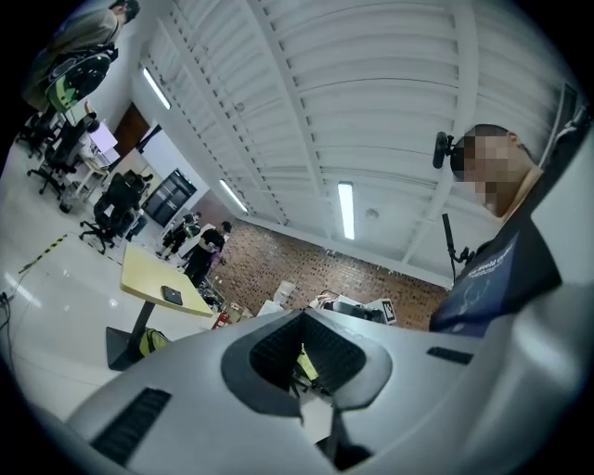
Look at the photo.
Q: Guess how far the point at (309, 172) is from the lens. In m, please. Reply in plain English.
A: About 2.07m from the camera.
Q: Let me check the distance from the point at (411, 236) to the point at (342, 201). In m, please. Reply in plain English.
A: Approximately 1.57m.
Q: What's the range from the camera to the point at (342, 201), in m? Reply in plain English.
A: 1.90m.
